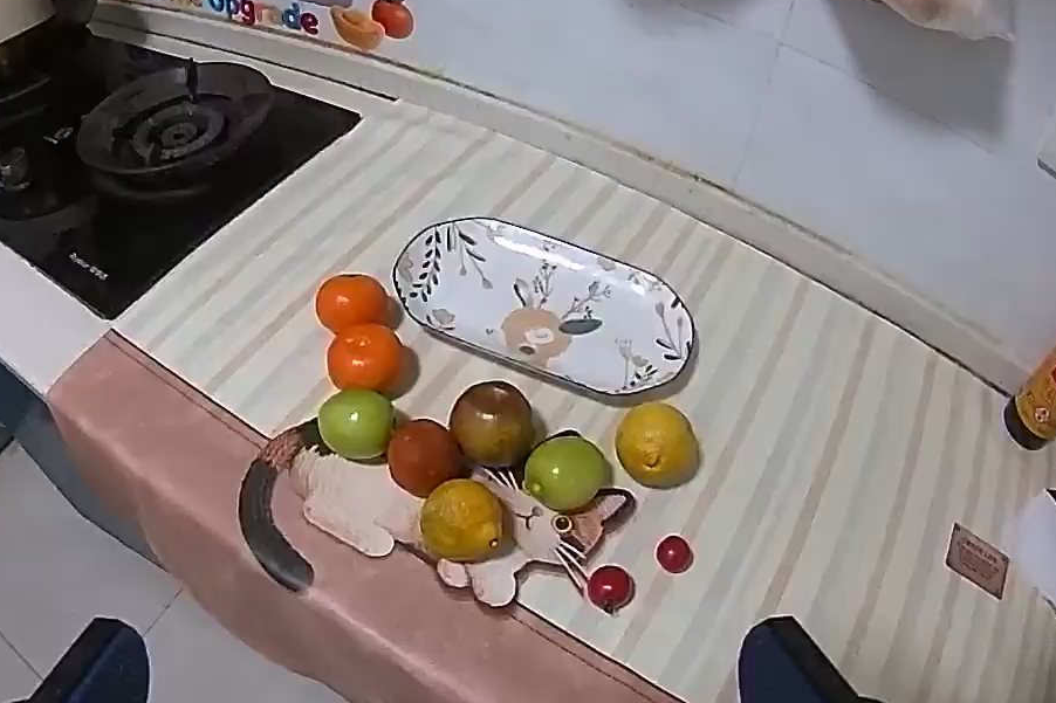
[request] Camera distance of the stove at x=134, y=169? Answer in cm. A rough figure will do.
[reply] The stove at x=134, y=169 sits about 71 cm away.
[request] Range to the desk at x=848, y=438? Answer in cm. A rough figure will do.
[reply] 59 cm.
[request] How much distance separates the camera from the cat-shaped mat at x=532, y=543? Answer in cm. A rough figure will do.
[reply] It's 53 cm away.
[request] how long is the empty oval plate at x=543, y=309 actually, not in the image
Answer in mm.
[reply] About 286 mm, I think.
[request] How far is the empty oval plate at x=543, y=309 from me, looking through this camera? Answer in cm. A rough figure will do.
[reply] The depth is 65 cm.
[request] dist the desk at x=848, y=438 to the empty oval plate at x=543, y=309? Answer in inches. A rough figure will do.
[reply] Roughly 12 in.
